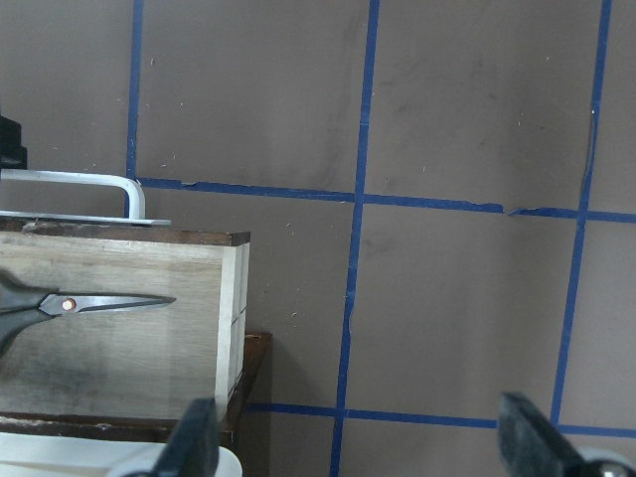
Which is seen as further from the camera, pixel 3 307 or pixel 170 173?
pixel 170 173

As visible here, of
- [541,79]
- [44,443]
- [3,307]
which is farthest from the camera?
[541,79]

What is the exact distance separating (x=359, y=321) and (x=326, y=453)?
15.7 centimetres

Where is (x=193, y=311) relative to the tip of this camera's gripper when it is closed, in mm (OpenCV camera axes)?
(-111, -2, 202)

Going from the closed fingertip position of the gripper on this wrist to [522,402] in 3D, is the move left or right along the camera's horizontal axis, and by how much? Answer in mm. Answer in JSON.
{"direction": "right", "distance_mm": 47}

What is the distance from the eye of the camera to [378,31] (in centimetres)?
47.5

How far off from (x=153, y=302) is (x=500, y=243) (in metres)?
0.354

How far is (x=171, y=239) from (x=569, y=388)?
45.5 centimetres

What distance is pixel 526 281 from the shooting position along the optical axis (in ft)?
1.641

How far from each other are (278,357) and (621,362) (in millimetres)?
380

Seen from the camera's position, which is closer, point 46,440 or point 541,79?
point 46,440

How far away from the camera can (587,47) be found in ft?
1.559

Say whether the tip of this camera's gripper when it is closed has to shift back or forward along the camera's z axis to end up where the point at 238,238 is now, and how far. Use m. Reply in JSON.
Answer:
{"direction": "forward", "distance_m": 0.190}

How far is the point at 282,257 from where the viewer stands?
50.0cm

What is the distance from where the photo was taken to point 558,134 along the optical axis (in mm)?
484

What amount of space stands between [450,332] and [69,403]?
0.372 meters

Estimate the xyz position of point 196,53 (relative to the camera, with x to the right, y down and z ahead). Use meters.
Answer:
(-0.128, -0.195, 0.479)

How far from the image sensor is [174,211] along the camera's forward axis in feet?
1.626

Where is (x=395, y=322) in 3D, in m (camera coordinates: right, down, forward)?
(0.083, 0.090, 0.506)

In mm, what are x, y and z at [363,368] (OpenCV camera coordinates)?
(49, 142, 511)

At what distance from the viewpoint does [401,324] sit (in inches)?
19.91

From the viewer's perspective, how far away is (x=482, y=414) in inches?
20.28

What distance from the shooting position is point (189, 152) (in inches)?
19.28

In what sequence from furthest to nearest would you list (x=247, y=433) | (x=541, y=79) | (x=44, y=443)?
1. (x=247, y=433)
2. (x=541, y=79)
3. (x=44, y=443)

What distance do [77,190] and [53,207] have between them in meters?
0.032

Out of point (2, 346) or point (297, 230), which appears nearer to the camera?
point (2, 346)

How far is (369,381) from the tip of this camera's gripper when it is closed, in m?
0.368
